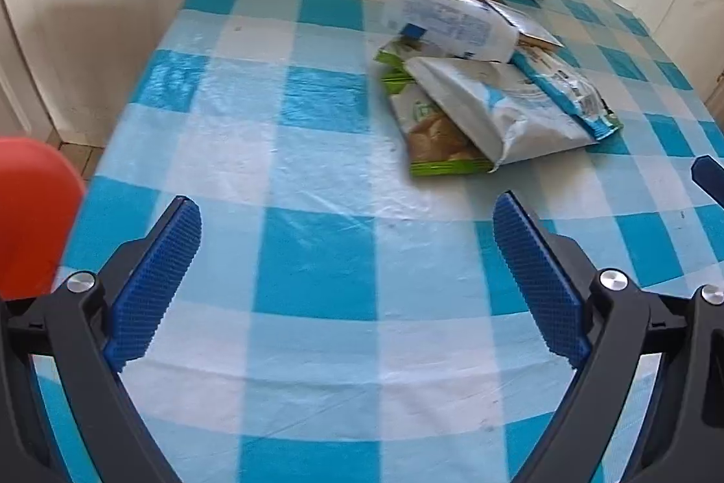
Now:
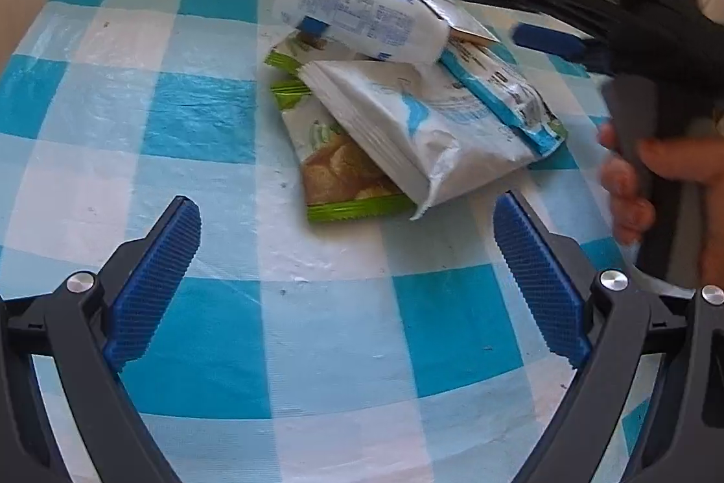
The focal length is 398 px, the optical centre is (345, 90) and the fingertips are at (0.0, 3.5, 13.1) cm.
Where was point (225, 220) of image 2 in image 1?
[347, 173]
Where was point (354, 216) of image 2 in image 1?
[446, 172]
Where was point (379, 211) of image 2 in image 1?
[465, 170]
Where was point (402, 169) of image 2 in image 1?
[483, 135]
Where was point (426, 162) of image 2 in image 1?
[501, 130]
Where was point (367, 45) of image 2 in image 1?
[456, 46]
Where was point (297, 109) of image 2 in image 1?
[402, 94]
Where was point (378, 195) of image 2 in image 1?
[465, 158]
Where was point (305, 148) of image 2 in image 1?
[409, 123]
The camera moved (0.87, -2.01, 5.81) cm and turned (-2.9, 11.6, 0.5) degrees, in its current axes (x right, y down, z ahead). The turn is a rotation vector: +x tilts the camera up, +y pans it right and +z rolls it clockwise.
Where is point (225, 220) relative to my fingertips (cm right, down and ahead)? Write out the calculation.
Same point in image 1: (347, 173)
Lens distortion: too large to triangulate
Depth ~ 15.7 cm
Right of the camera ~ -5.1 cm
Down from the camera ~ 5.5 cm
Offset = (right, down, depth) - fingertips = (-5.1, 5.5, 15.7) - (0.0, 3.5, 13.1) = (-5.1, 2.0, 2.6) cm
Between the fingers? no
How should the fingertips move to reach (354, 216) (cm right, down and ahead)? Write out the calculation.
Same point in image 1: (446, 172)
Lens distortion: small
Without the rotation = (446, 172) rotated by (2.9, -11.6, -0.5) degrees = (363, 149)
Parallax in y = 149 - 216 = -67 px
Pixels from centre = 149 - 90 = 59 px
Depth = (focal length * move down - pixels from centre * move ahead) / parallax = (398 * (-2.01) - 59 * 5.81) / (-67) = (-799.98 - 342.79) / (-67) = -1142.77 / (-67) = 17.1 cm
Right of the camera ~ 0.4 cm
Down from the camera ~ 5.6 cm
Offset = (right, down, depth) - fingertips = (0.4, 5.6, 17.1) - (0.0, 3.5, 13.1) = (0.4, 2.1, 4.0) cm
Between the fingers? no
